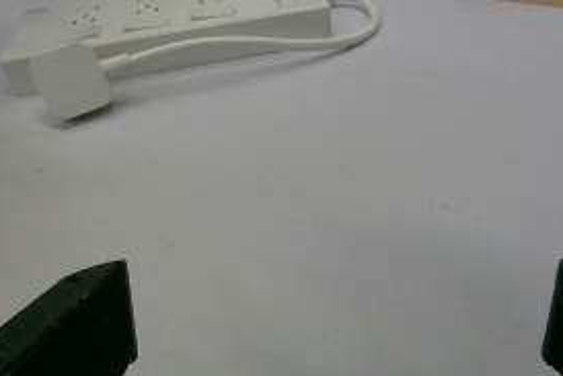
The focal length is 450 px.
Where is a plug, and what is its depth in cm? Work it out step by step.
Location: (68, 72)
Endpoints: (40, 92), (129, 59)
Apparent span = sqrt((129 - 40)^2 + (92 - 59)^2) = 95 px
Actual span: about 5.2 cm
Depth = focal length * actual span / apparent span = 450 * 5.2 / 95 = 24.6 cm
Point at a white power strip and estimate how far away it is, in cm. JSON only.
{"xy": [120, 25], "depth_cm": 29.2}
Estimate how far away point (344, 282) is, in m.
0.168
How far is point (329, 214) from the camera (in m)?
0.194
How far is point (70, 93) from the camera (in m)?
0.252
